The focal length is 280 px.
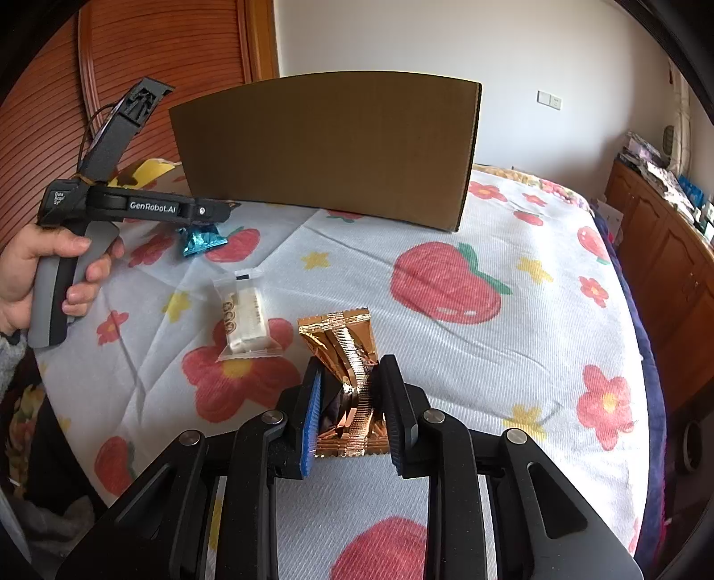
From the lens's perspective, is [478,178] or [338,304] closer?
[338,304]

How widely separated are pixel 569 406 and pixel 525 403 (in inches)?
1.20

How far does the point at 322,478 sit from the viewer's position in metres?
0.09

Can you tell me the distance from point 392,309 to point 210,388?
0.11 metres

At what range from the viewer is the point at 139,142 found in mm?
556

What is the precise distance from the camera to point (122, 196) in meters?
0.12

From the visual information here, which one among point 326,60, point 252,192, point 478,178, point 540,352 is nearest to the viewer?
point 540,352

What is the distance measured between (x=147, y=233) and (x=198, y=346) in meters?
0.19

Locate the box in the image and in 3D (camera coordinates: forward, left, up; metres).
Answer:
[326, 147], at (0.192, 0.019, 0.115)

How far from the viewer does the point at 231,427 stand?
4.19 inches

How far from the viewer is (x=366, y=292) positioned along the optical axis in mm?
165

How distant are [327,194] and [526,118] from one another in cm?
184.2

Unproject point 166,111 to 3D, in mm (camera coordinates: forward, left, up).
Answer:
(592, 600, 600)

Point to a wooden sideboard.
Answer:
(670, 250)

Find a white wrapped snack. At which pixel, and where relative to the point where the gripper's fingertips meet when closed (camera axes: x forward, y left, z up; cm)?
(243, 312), offset (0.8, 5.7, 2.7)

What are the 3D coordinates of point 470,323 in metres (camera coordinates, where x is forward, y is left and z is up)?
(0.146, -0.068, -0.016)

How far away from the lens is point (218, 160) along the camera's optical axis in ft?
0.76

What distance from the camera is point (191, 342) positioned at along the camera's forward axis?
0.457ft

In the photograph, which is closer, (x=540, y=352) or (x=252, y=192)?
(x=540, y=352)

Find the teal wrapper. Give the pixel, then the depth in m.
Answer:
(201, 239), 0.197 m

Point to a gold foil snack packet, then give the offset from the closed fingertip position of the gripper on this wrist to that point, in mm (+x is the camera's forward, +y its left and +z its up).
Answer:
[339,335], offset (-14, 5, 20)

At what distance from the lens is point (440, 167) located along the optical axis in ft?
0.57
